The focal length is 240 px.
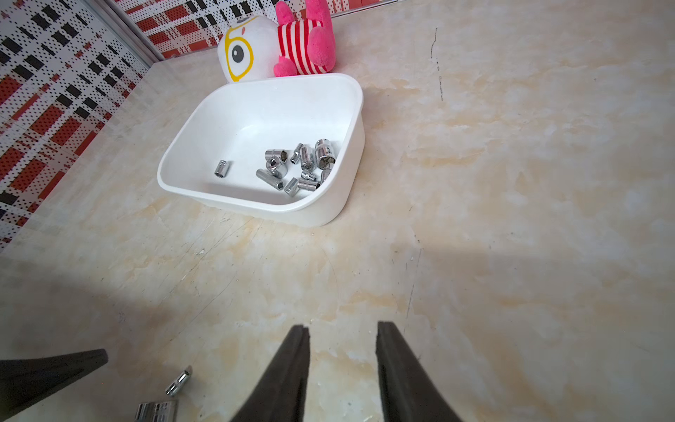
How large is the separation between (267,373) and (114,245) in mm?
430

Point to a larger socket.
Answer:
(156, 410)

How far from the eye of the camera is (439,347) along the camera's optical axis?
0.182m

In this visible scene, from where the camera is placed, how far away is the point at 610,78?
240 mm

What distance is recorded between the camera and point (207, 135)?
1.127 feet

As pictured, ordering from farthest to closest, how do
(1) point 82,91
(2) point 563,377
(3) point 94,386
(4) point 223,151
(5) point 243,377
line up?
(1) point 82,91 > (4) point 223,151 > (3) point 94,386 > (5) point 243,377 > (2) point 563,377

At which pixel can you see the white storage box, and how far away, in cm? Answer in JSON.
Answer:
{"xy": [321, 215], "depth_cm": 23.4}

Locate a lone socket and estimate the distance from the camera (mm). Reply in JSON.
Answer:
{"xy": [221, 168], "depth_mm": 341}

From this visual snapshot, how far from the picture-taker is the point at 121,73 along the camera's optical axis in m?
0.653

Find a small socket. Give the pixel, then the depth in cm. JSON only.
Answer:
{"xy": [179, 381], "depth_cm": 22.4}

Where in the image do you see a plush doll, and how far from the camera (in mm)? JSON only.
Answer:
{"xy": [252, 48], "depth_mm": 350}

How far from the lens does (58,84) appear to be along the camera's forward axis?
1.811ft

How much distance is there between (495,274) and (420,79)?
0.248 metres

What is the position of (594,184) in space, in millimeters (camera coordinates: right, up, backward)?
(218, 18, -201)

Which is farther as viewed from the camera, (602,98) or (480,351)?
(602,98)

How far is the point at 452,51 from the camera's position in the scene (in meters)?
0.327

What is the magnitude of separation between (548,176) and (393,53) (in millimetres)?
270

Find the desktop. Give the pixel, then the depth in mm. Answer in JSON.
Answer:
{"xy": [512, 218], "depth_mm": 208}

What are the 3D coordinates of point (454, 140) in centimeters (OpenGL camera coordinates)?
(12.8, 7.0, -26.1)

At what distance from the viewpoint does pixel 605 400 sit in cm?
14.5

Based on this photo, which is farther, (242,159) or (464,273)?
(242,159)

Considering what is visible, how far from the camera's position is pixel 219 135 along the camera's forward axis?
1.177ft

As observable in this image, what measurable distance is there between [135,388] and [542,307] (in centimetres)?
37.8
